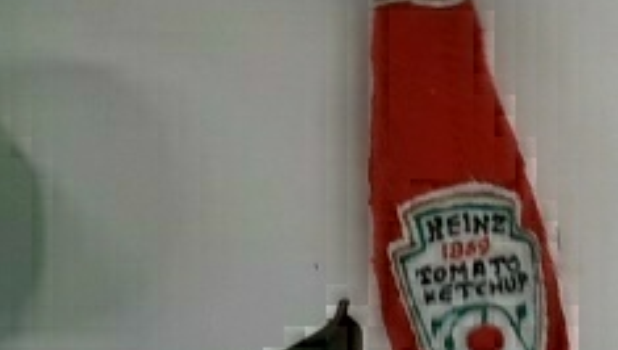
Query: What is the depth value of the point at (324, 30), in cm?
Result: That's 34.6 cm.
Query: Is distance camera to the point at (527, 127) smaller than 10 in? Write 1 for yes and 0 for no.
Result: 0
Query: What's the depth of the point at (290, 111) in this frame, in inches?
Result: It's roughly 13.7 in from the lens.
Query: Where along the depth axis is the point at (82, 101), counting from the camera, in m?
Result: About 0.353 m from the camera.
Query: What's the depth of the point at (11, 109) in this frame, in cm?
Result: The depth is 35.4 cm.
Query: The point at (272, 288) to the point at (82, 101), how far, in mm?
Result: 112 mm or so.
